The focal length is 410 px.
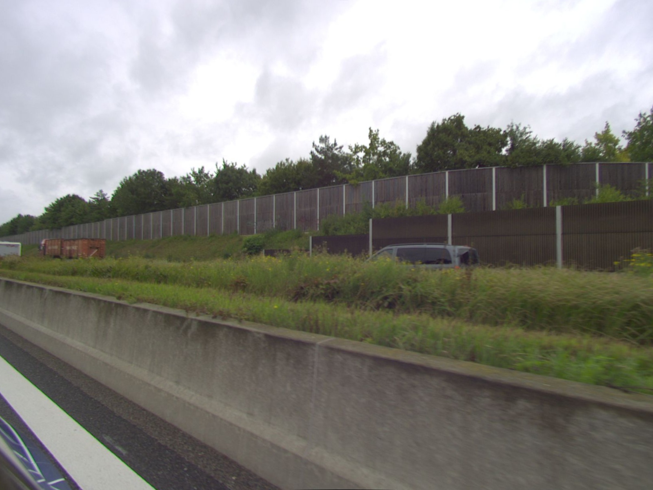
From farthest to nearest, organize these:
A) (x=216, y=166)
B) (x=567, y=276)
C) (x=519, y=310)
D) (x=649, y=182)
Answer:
(x=216, y=166), (x=649, y=182), (x=567, y=276), (x=519, y=310)

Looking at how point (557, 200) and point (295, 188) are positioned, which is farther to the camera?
point (295, 188)

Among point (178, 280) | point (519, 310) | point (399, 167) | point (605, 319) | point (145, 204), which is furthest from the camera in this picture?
point (145, 204)

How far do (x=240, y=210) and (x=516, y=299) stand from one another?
5622 centimetres

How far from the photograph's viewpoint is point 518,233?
21.2 m

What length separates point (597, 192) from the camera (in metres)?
32.1

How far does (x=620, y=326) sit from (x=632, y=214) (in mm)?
19144

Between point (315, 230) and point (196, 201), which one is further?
point (196, 201)

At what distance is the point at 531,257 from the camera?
10719 mm

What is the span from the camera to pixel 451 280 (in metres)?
4.04

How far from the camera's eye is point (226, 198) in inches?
2502

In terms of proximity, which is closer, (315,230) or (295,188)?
(315,230)

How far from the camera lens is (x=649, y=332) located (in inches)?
105

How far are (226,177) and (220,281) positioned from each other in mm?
58114

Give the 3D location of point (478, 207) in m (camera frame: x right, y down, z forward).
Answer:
(13.33, -3.22, 34.98)

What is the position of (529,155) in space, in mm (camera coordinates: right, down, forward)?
(16949, -7242, 33132)

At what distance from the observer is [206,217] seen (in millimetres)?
64068

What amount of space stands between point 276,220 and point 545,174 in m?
31.3

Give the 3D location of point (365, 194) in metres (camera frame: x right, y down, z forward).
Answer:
(4.05, -5.12, 42.02)

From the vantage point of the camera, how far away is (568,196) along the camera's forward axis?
32.7 meters

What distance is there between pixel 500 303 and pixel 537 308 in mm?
320

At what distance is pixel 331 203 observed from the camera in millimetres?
45516

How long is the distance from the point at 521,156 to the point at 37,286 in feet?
114
